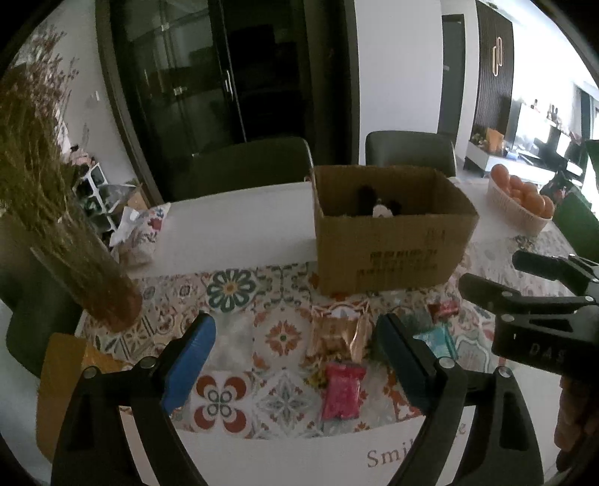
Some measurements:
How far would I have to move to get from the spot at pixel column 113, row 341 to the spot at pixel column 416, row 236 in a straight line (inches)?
about 21.4in
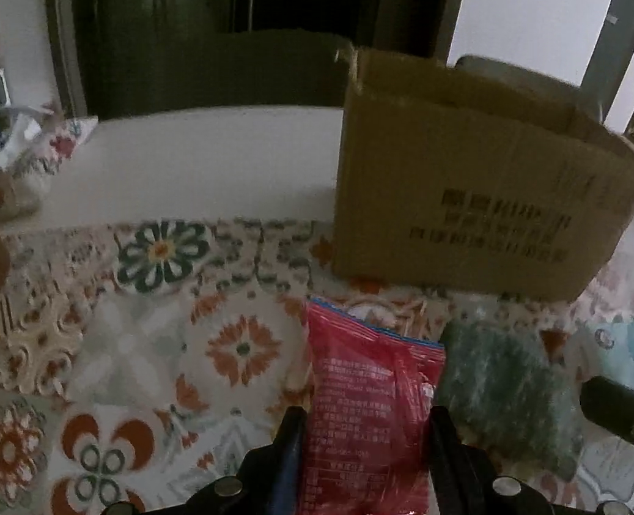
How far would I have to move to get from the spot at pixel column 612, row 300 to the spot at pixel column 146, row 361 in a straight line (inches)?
about 17.2in
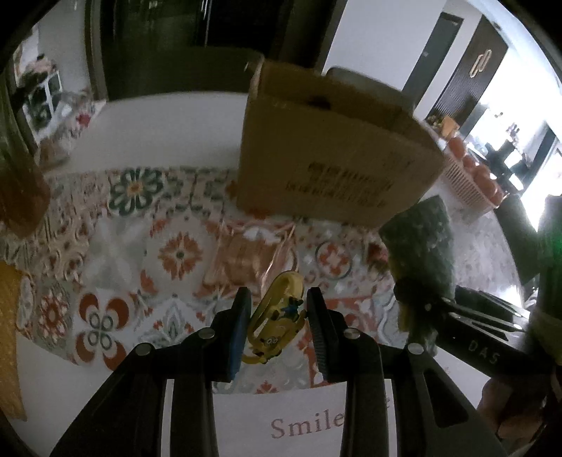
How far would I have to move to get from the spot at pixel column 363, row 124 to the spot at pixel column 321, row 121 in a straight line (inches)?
about 1.5in
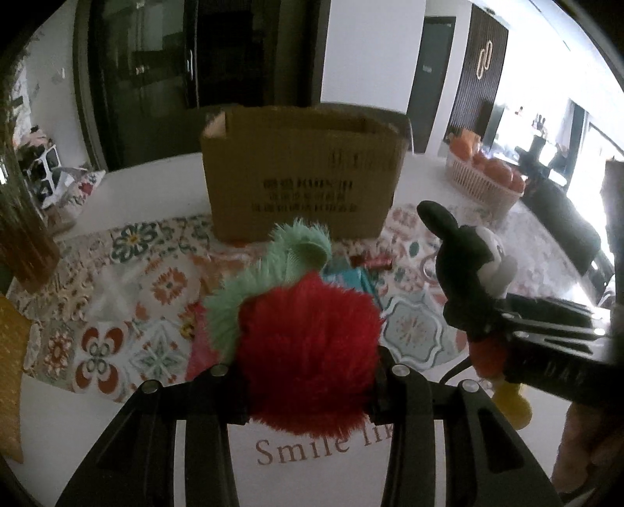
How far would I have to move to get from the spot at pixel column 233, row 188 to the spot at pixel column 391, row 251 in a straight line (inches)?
about 9.0in
